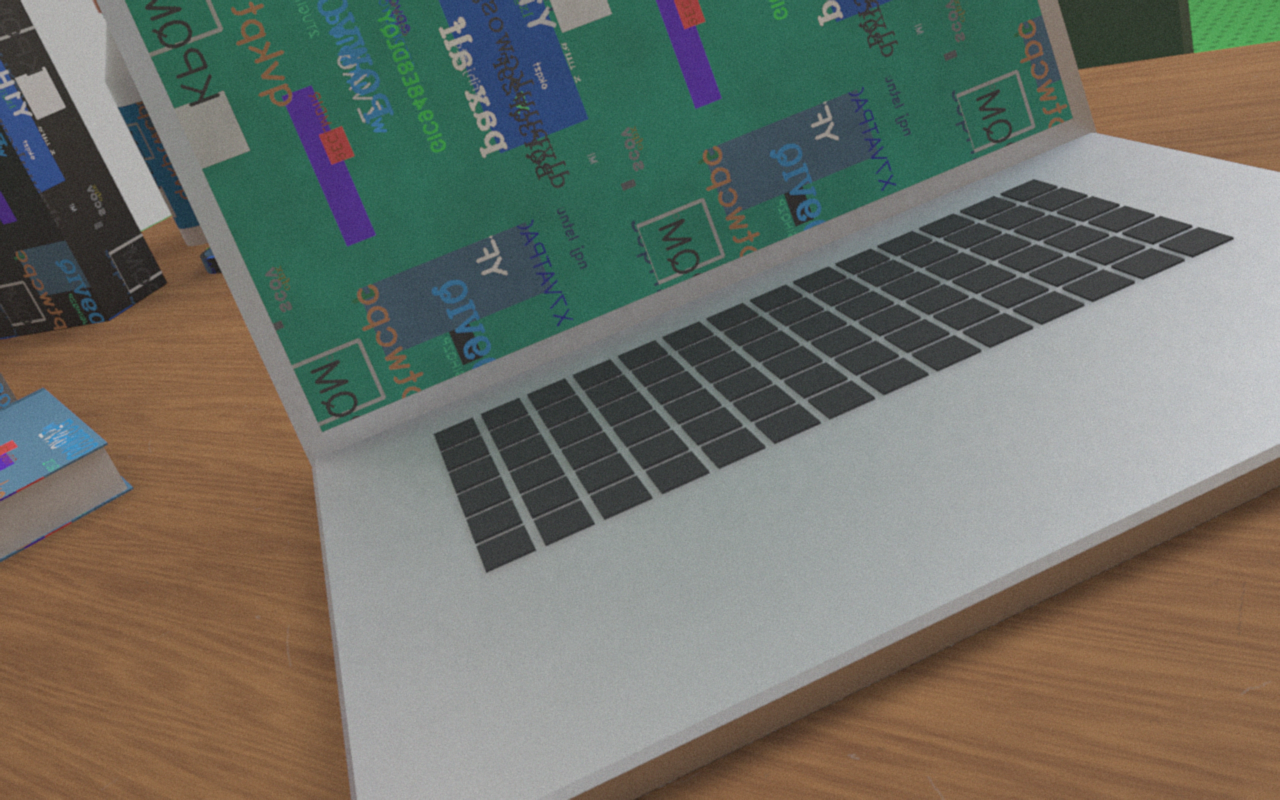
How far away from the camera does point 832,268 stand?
1.548 feet

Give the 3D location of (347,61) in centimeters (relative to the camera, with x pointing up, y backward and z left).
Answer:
(12.7, -44.9, 11.0)

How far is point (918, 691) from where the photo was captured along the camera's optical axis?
0.271m

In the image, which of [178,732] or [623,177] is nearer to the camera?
[178,732]

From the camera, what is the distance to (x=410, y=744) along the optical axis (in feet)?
0.956

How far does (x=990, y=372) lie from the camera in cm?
36.3

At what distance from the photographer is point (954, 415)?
1.141ft

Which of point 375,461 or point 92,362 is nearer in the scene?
point 375,461

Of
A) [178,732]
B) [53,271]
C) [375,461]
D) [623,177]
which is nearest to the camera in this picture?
[178,732]

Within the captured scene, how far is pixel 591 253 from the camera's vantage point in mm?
479

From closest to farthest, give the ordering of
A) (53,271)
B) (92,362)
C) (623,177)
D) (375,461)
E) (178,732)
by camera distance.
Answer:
(178,732) < (375,461) < (623,177) < (92,362) < (53,271)

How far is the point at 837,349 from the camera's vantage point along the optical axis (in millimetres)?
407

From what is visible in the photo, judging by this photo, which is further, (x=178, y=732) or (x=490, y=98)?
(x=490, y=98)

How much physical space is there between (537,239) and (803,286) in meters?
0.106

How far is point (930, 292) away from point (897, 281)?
0.020 meters

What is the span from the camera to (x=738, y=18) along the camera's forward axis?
1.572 feet

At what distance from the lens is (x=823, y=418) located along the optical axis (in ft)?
1.215

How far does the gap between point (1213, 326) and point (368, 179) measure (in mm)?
298

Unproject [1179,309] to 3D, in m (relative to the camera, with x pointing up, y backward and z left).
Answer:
(0.027, -0.361, -0.163)

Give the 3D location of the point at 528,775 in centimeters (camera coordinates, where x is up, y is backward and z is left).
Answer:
(-8.4, -26.9, 2.5)

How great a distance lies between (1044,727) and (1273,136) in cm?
34.0

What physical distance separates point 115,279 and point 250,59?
0.450m

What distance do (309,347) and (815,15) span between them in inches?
9.51
